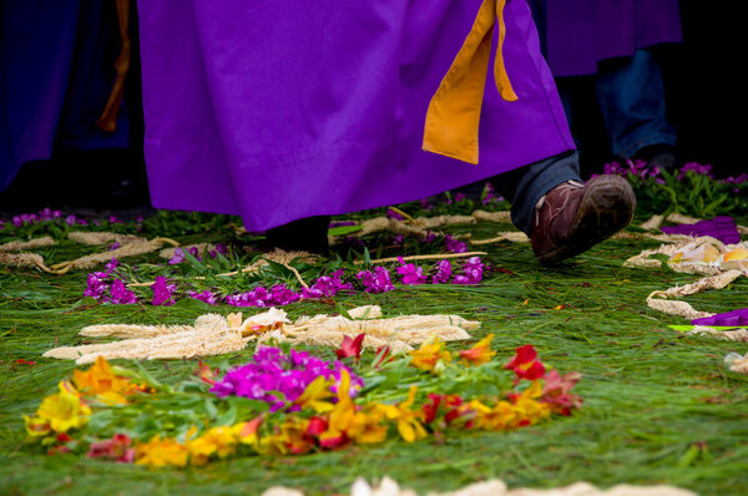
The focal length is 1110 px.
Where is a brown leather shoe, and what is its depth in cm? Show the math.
Position in the image: (580, 217)
Endpoints: (532, 246), (630, 187)
Apparent size = √((630 - 532)² + (246 - 187)²) = 114 px
True size ≈ 22.0 cm
Depth = focal length · true size / apparent size = 1110 · 22.0 / 114 = 214.2 cm
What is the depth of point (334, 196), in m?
2.24
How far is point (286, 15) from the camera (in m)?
2.24
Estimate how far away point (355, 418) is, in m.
1.44
